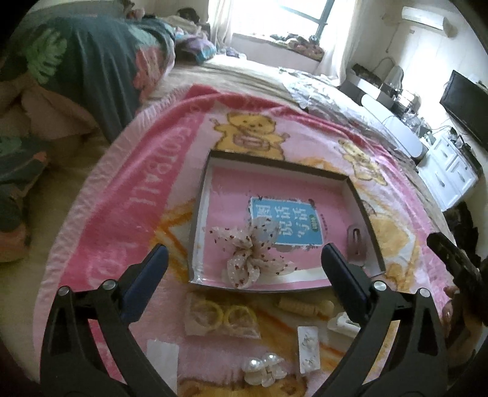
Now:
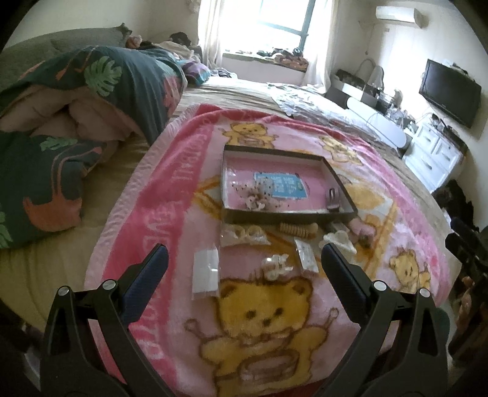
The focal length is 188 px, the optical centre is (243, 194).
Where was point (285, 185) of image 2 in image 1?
[295, 222]
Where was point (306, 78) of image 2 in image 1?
[320, 67]
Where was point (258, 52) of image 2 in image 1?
[271, 36]
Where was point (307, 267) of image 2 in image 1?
[306, 371]
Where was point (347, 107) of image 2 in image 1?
[361, 104]
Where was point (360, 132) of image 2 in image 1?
[381, 138]
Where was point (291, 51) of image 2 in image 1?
[307, 38]
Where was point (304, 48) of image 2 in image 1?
[321, 36]
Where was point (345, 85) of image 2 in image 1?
[361, 81]
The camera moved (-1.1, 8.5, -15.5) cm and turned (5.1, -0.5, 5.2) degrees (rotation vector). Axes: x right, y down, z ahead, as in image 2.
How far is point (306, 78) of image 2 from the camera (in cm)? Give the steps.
Match in image 1: (320, 67)
Lens distortion: too large to triangulate
Depth by eye ≈ 240.8 cm
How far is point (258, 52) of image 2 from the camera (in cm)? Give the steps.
Match in image 1: (271, 36)
Lens distortion: too large to triangulate
Depth by eye ≈ 231.0 cm
